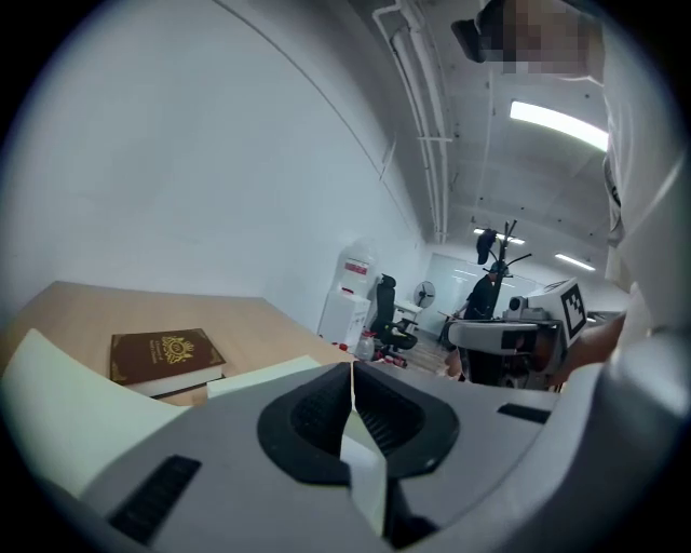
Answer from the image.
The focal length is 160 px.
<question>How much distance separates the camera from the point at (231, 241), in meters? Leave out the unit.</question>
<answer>0.66</answer>
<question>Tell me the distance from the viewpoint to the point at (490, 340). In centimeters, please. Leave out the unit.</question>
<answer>13</answer>
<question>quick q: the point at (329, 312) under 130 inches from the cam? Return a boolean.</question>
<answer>true</answer>
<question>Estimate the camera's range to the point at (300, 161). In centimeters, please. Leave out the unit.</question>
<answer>83</answer>
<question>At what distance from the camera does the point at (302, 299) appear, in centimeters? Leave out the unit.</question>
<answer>116</answer>
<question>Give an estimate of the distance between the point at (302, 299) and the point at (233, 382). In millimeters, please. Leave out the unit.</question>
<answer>946</answer>
